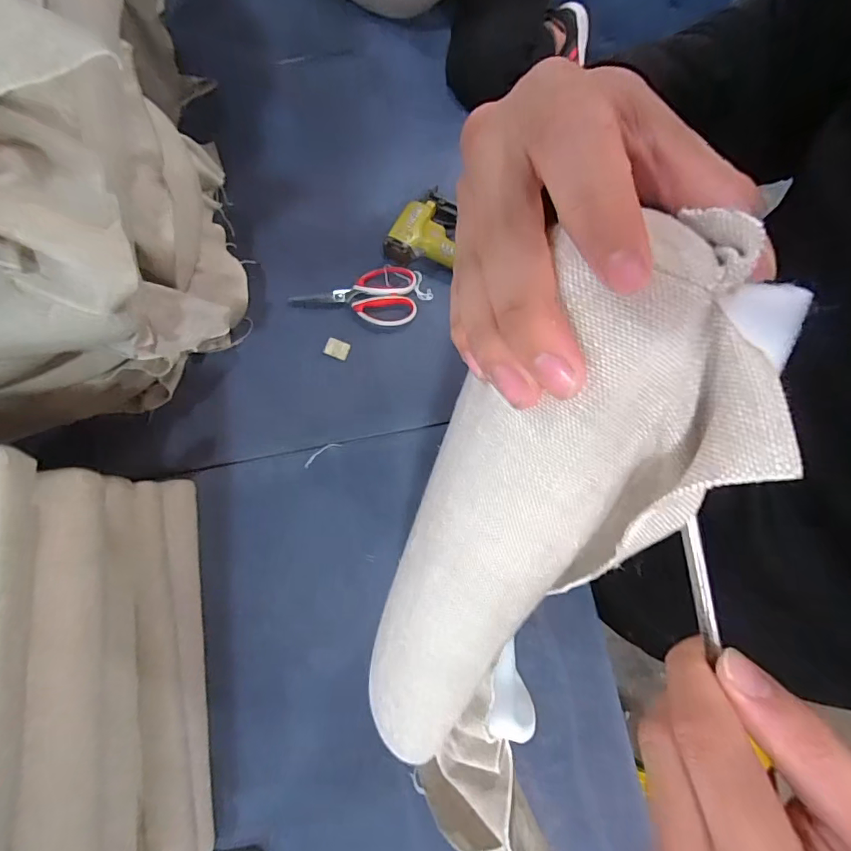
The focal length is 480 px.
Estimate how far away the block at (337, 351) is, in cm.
71.5
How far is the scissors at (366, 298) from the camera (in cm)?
72.4
